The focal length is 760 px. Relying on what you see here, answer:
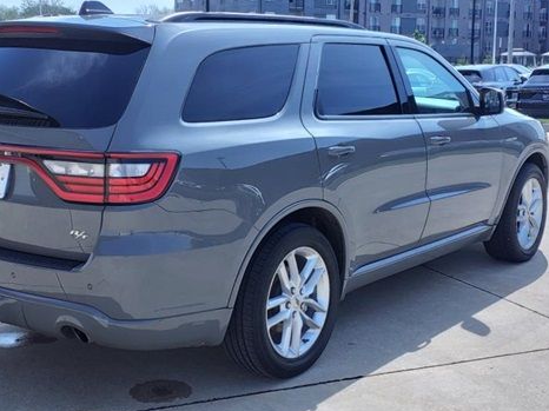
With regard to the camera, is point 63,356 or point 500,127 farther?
point 500,127

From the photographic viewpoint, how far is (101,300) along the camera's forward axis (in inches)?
126

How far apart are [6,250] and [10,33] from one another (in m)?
1.09

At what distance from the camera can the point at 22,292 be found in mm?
3350

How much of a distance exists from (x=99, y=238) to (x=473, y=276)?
142 inches

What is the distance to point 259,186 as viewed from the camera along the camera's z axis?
3.59 m

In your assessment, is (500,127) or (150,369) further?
(500,127)

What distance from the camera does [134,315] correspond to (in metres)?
3.24

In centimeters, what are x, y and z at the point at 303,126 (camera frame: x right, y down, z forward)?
(15, -41, 397)

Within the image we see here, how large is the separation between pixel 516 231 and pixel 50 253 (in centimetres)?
408

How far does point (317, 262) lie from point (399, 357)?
30.2 inches

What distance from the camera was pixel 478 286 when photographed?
5668mm

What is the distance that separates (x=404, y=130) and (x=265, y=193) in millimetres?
1465

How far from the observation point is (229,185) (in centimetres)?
343

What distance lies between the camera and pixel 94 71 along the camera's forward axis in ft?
11.1

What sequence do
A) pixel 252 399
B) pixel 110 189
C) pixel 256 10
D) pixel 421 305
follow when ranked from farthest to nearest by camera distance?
1. pixel 256 10
2. pixel 421 305
3. pixel 252 399
4. pixel 110 189

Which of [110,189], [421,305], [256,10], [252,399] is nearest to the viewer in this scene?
[110,189]

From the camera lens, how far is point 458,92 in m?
5.51

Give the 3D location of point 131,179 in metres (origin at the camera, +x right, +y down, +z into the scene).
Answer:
(-0.60, -0.11, 3.15)

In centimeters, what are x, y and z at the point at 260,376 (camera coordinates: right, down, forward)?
(-7, 88, 393)

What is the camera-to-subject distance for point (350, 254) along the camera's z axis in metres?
4.31

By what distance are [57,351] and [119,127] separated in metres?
1.69
